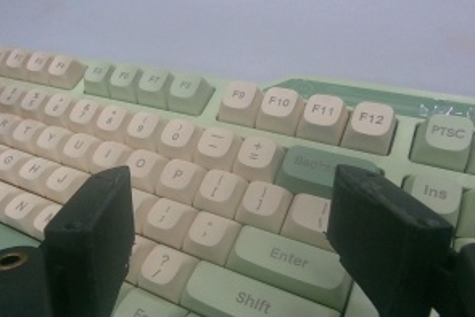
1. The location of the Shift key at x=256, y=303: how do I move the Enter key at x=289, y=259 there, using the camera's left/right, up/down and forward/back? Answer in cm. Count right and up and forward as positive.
(-1.2, -1.3, -0.6)
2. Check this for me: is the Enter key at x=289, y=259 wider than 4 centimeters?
no
